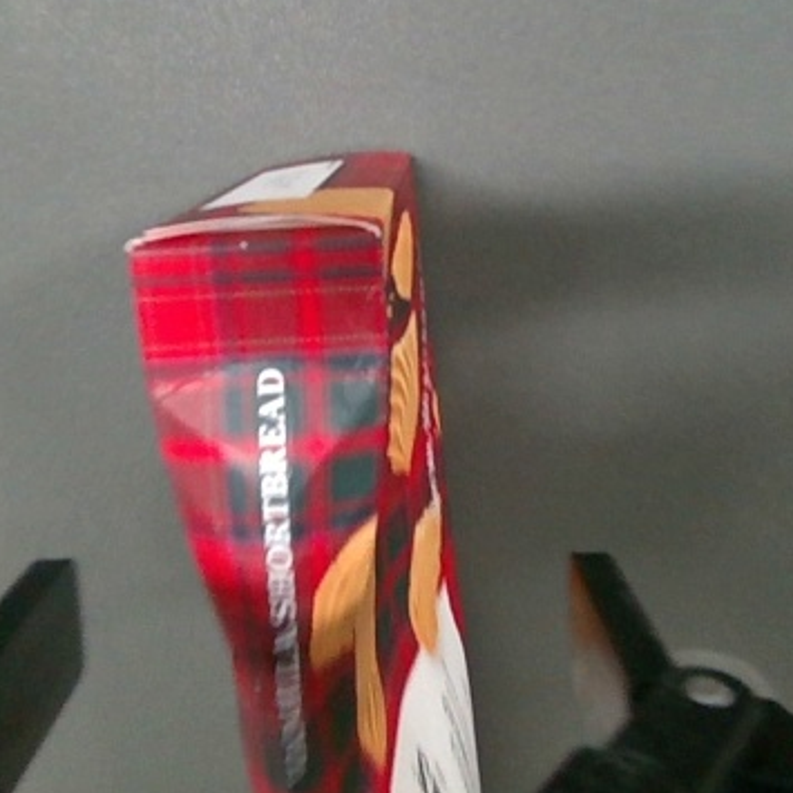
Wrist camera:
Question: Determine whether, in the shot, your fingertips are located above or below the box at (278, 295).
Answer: below

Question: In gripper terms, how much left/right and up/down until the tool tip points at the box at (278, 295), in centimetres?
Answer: left 0, up 6

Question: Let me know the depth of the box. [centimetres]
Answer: 13

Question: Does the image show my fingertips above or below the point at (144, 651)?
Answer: above

